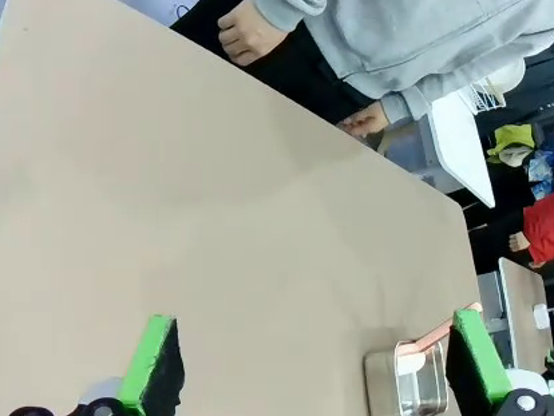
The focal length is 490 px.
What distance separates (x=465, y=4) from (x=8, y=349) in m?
0.651

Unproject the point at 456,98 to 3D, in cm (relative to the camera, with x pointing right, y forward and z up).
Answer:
(65.8, 166.7, 40.1)

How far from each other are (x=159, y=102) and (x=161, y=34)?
0.291 feet

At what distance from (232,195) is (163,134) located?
106 millimetres

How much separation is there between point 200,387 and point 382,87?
56.0cm

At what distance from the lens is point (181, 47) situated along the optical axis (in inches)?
20.79

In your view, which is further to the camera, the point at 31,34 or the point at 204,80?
the point at 204,80

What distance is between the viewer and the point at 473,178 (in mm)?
1510

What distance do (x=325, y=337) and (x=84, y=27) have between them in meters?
0.451

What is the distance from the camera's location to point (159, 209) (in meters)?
0.446

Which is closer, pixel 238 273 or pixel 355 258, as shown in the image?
pixel 238 273

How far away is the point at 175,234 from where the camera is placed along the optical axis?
453 millimetres

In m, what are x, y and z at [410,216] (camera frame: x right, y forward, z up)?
(0.260, 0.928, -0.017)

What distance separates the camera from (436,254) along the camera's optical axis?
0.995 m

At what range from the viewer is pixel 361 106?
2.722 ft

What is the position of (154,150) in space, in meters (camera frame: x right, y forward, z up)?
(-0.119, 0.460, 0.055)

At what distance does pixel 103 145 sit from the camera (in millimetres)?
412

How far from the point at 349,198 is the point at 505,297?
4.923 ft

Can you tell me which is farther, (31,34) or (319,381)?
(319,381)

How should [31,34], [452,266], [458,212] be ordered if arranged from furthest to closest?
[458,212], [452,266], [31,34]

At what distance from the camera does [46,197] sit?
355 mm

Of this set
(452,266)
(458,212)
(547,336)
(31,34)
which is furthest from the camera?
(547,336)

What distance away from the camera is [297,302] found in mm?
569
